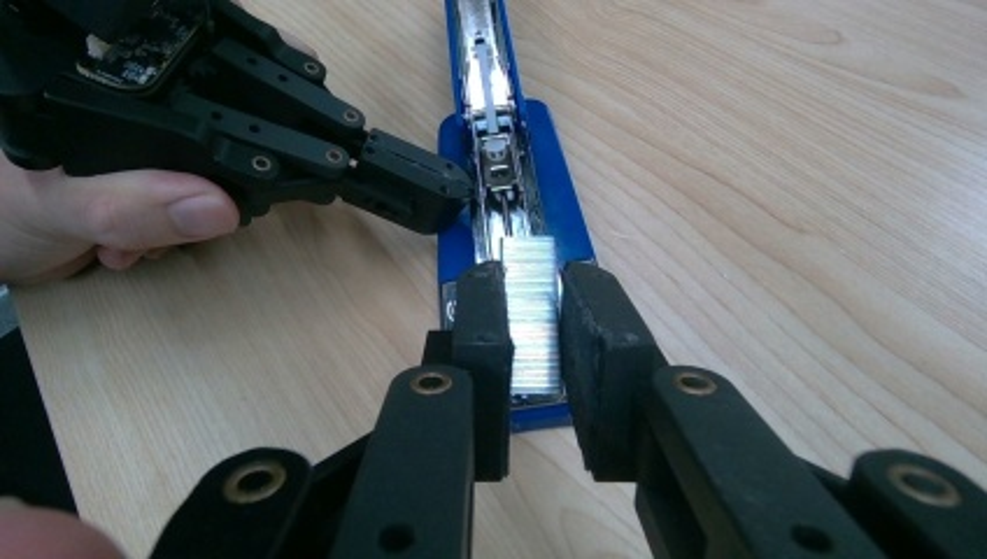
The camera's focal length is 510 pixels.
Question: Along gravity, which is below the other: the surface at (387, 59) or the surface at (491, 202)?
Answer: It's the surface at (387, 59).

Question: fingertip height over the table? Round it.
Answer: The tips are 6 centimeters up.

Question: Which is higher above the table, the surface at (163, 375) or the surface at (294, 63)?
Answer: It's the surface at (294, 63).

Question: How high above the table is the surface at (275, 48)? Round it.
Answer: It's 7 centimeters up.

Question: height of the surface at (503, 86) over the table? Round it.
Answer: Its height is 3 centimeters.

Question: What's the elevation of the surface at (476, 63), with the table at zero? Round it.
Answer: It's 3 centimeters up.

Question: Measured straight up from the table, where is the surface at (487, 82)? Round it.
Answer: Its height is 3 centimeters.

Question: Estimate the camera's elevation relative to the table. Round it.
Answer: The camera is at 17 centimeters.

